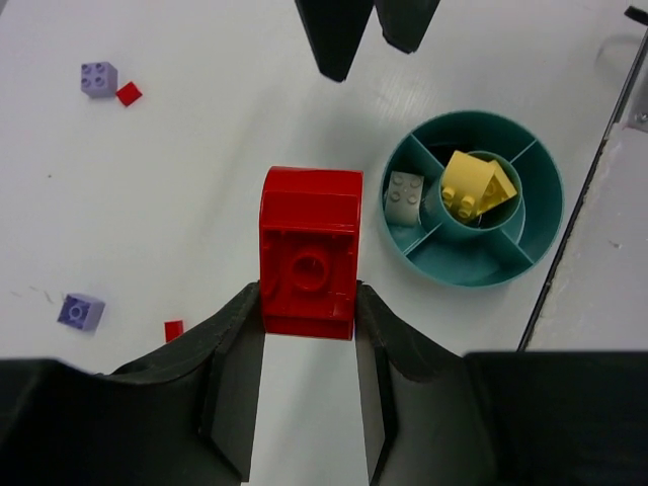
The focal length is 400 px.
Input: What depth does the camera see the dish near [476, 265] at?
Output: 386 millimeters from the camera.
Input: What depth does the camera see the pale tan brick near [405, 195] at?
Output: 374 millimeters from the camera.
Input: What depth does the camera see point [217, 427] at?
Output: 83 millimeters from the camera.
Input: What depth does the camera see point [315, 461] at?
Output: 402 millimeters from the camera.
